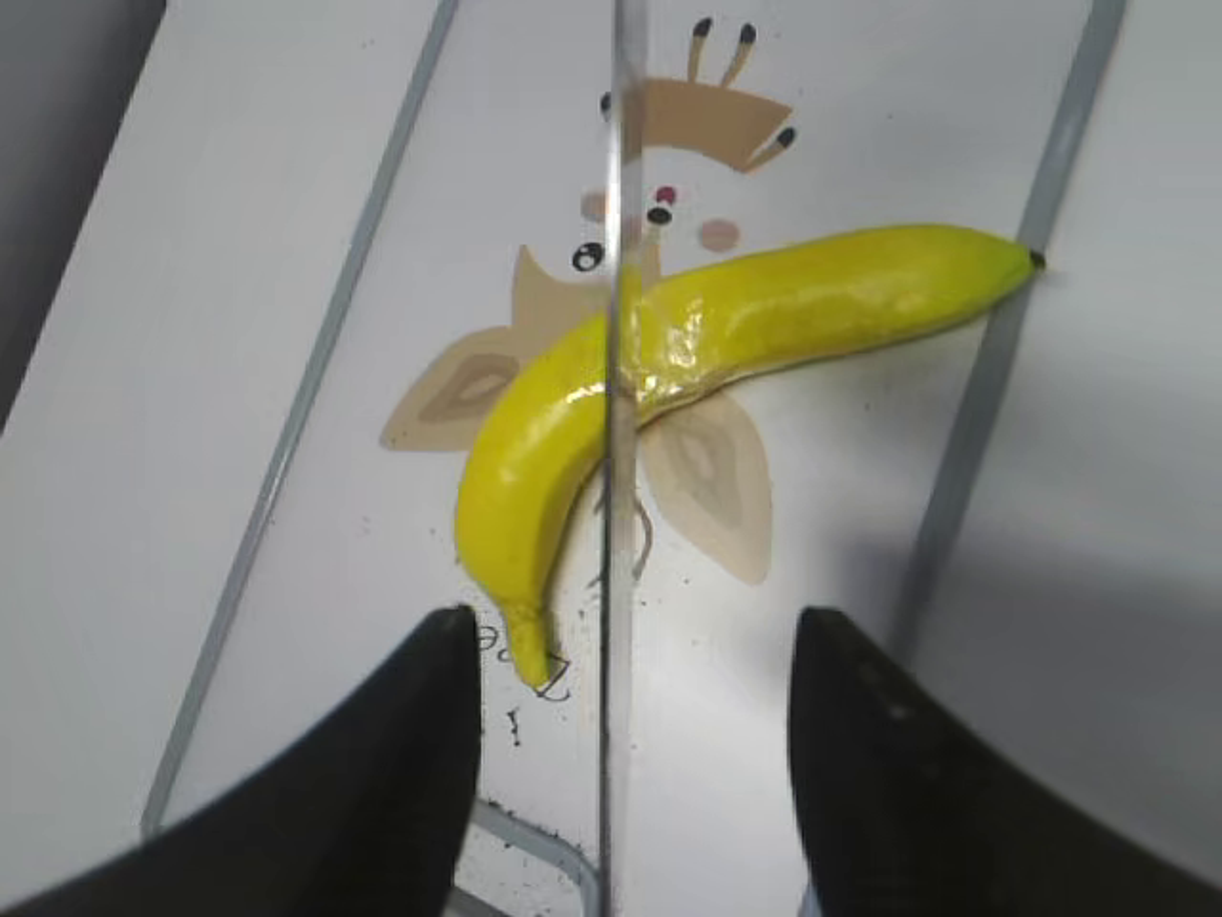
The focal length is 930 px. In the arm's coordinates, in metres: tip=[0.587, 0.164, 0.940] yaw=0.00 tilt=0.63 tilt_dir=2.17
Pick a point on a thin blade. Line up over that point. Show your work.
Thin blade: pixel (623, 287)
Spot straight below the gripper: (834, 627)
Error right in the image ≈ -0.059 m
Error up in the image ≈ 0.100 m
Image right, in the arm's axes = (cos(yaw), sin(yaw)) = (cos(0.00), sin(0.00)) = (1.000, 0.000)
Image up, in the arm's axes = (-sin(yaw), cos(yaw)) = (0.000, 1.000)
Move = error right × image right + error up × image up = -0.059 × (1.000, 0.000) + 0.100 × (0.000, 1.000) = (-0.059, 0.100) m
Target = tip + move = (0.587, 0.164) + (-0.059, 0.100) = (0.528, 0.264) m
Distance to move = √((-0.059)² + 0.100²) = 0.116 m
Lined up already (within 0.02 m)? 0.116 ≥ 0.02, so no
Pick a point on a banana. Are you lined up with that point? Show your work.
Banana: pixel (764, 325)
Spot straight below the gripper: (834, 627)
Error right in the image ≈ -0.011 m
Error up in the image ≈ 0.078 m
Image right, in the arm's axes = (cos(yaw), sin(yaw)) = (cos(0.00), sin(0.00)) = (1.000, 0.000)
Image up, in the arm's axes = (-sin(yaw), cos(yaw)) = (0.000, 1.000)
Move = error right × image right + error up × image up = -0.011 × (1.000, 0.000) + 0.078 × (0.000, 1.000) = (-0.011, 0.078) m
Target = tip + move = (0.587, 0.164) + (-0.011, 0.078) = (0.576, 0.242) m
Distance to move = √((-0.011)² + 0.078²) = 0.079 m
Lined up (within 0.02 m)? 0.079 ≥ 0.02, so no
